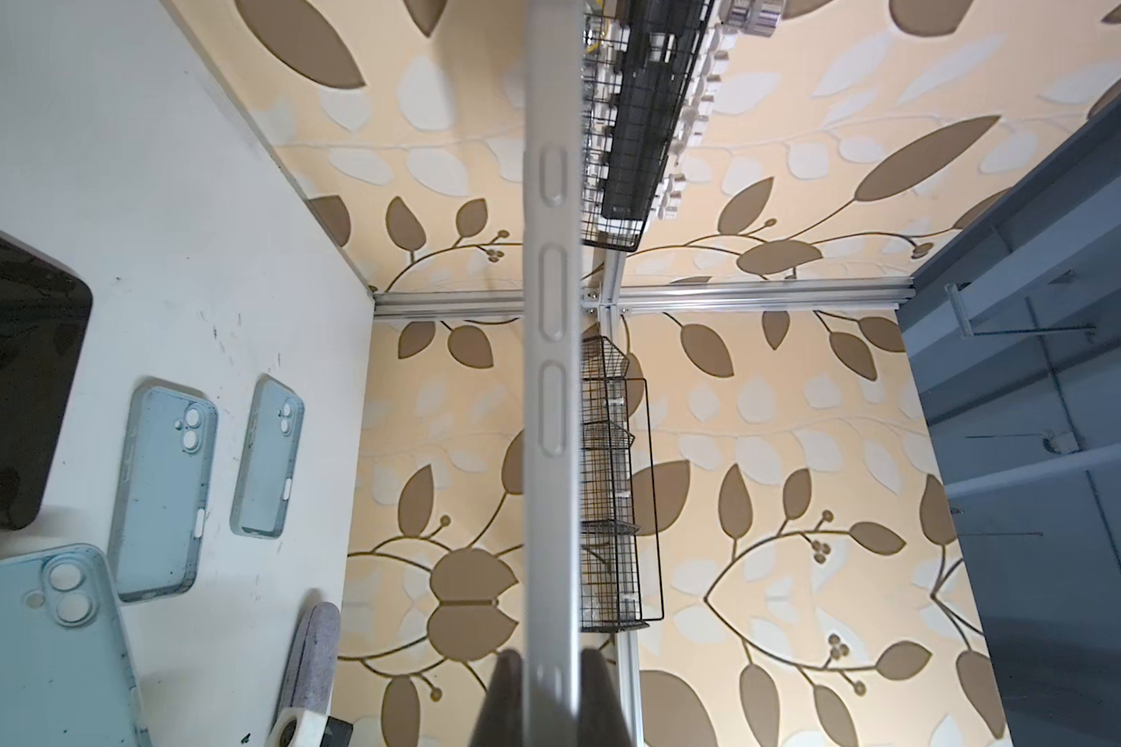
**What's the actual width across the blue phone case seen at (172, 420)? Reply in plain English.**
I'd say 72 millimeters.

